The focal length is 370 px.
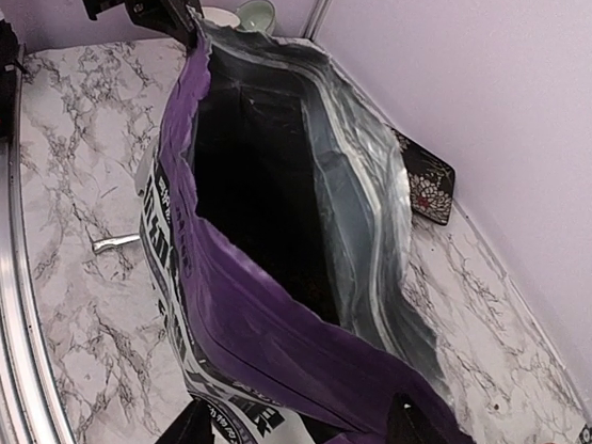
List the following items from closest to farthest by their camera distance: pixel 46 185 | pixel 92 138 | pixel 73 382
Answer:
pixel 73 382 < pixel 46 185 < pixel 92 138

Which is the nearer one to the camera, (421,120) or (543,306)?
(543,306)

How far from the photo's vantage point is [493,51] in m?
0.57

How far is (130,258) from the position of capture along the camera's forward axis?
1.315 feet

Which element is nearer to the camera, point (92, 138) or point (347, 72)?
point (92, 138)

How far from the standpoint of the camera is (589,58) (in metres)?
0.42

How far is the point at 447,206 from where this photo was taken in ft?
2.07

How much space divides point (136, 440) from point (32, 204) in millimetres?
315

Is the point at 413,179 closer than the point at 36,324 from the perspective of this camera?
No

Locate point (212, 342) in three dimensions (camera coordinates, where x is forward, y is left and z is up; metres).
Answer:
(0.110, 0.026, -0.038)

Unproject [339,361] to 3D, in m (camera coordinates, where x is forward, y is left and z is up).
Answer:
(0.093, -0.012, -0.037)

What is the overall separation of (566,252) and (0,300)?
840 mm

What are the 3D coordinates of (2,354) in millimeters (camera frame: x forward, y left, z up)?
(281, 307, -136)

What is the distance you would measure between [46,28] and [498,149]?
3.047ft

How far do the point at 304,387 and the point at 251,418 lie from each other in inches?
2.83

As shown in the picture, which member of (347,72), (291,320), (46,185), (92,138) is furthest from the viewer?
(347,72)

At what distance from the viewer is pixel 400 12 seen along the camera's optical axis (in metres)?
0.71

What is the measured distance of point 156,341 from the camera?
1.171ft

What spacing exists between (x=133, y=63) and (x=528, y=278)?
0.86m

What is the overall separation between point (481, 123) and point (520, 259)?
27.2cm

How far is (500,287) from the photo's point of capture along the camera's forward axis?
589mm

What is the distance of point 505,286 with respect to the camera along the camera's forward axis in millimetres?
597

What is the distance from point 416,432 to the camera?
78 mm
